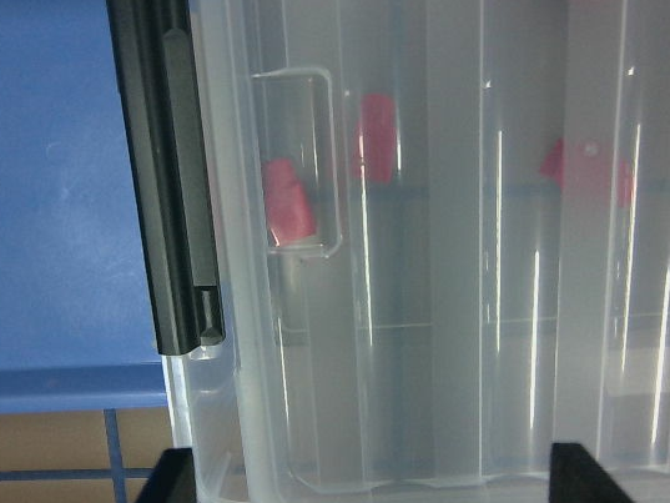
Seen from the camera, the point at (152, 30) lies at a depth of 24 centimeters.
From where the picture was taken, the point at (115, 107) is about 41 centimeters away.
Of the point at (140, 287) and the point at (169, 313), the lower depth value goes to the point at (169, 313).
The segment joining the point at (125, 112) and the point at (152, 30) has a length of 4 centimeters.
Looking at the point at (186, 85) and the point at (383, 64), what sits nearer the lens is the point at (186, 85).
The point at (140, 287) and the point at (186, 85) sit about 24 centimeters from each other.
